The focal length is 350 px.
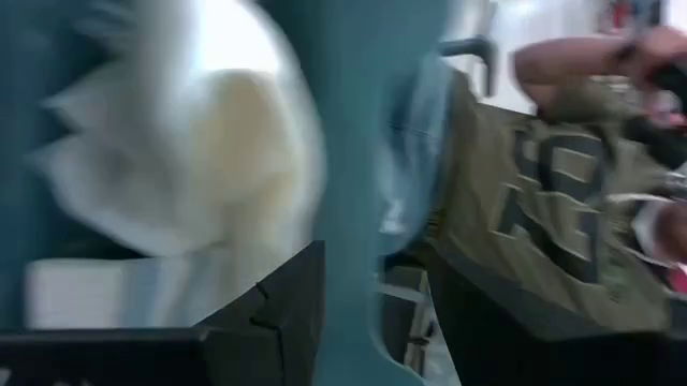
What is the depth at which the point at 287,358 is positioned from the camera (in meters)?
0.063

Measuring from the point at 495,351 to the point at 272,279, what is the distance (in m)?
0.048

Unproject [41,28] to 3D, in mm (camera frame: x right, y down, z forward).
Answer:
(-138, -76, 156)

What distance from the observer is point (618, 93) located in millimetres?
503

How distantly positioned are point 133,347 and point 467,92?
62.9cm

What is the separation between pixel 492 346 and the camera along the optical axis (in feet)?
0.226

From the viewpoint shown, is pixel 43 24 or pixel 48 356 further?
pixel 43 24

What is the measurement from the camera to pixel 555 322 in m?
0.060

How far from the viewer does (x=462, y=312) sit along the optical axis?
82 mm

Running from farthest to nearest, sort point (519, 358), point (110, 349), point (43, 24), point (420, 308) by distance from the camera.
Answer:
point (420, 308) > point (43, 24) > point (519, 358) > point (110, 349)

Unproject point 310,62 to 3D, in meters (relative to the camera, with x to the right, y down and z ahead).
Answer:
(-0.021, -0.077, 0.198)

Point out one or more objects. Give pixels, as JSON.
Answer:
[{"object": "olive shirt", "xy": [537, 204]}]

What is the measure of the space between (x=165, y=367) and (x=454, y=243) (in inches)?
21.37

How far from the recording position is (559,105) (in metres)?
0.559

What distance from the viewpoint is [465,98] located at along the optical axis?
1.929 ft

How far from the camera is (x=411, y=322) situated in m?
0.419

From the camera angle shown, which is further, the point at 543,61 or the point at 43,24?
the point at 543,61
